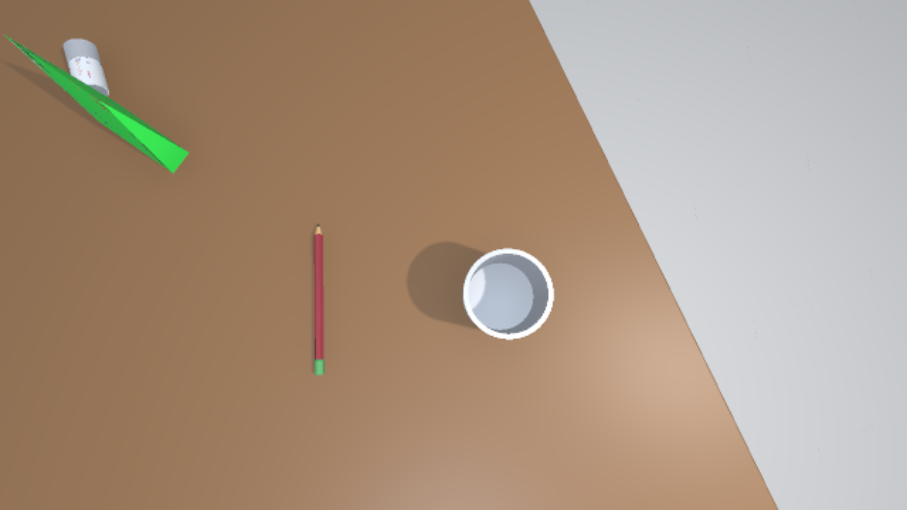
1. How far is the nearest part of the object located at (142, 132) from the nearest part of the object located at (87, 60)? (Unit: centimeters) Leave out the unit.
0.7
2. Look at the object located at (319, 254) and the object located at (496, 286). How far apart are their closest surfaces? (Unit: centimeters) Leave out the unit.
13.0
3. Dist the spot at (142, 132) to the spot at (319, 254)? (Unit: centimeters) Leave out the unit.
17.7
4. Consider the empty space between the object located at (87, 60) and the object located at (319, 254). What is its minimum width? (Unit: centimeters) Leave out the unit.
24.9
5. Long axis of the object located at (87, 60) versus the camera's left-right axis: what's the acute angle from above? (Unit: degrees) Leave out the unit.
70
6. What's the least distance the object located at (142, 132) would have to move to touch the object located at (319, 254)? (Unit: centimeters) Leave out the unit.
15.0
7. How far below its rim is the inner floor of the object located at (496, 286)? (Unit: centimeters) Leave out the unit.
7.1
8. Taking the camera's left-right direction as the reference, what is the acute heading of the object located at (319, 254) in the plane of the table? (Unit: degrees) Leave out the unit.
88
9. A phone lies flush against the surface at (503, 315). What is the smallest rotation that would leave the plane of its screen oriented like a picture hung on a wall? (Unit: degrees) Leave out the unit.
90
